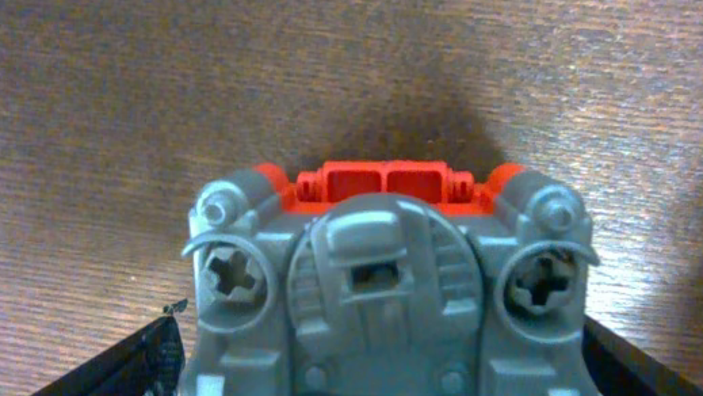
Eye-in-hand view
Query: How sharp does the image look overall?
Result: Somewhat soft and blurry
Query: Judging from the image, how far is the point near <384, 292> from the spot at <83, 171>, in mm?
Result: It's about 96 mm.
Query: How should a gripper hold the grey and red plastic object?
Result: Gently, by its opposite sides
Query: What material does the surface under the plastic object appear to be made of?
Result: Wood
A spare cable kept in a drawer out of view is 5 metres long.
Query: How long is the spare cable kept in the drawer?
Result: 5 metres
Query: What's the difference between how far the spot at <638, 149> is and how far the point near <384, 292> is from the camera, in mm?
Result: Roughly 36 mm farther from the camera.
